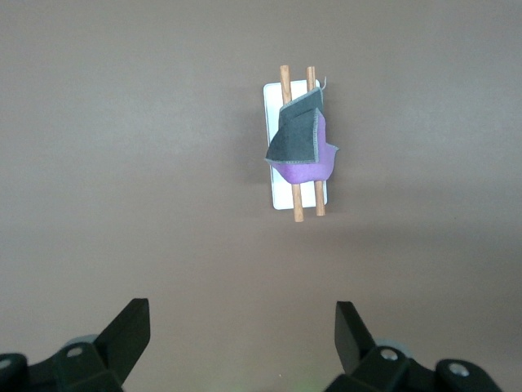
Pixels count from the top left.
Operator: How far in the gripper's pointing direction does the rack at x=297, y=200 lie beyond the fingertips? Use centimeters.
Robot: 34.4cm
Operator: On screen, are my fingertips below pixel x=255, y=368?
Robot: no
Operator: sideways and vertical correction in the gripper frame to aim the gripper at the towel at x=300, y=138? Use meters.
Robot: 0.065m right, then 0.126m up
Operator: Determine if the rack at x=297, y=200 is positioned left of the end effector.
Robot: no
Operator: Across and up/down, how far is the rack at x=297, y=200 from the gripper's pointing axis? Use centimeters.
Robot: 6.3cm right, then 3.1cm up
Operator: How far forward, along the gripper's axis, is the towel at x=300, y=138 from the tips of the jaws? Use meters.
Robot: 0.319m
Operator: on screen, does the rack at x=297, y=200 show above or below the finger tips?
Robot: above
